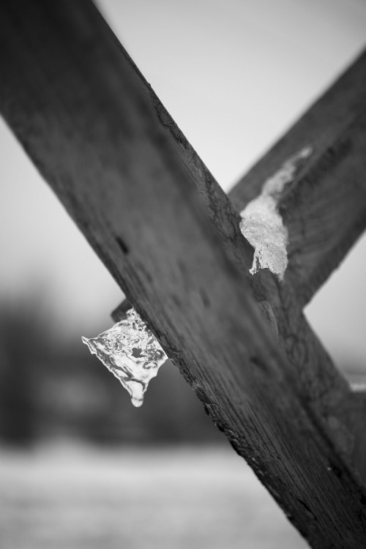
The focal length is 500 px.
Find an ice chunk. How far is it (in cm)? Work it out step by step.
Position in the image: (270, 219)
Endpoints: (254, 273), (302, 148)
Size in pixels = √((302 - 254)² + (273 - 148)²) = 134 px
True size ≈ 9.5 cm
Distance from the camera = focal length · true size / size in pixels = 500 · 9.5 / 134 = 35.4 cm
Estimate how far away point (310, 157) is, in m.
0.394
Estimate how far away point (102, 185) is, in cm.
21.6
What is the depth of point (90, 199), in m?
0.219
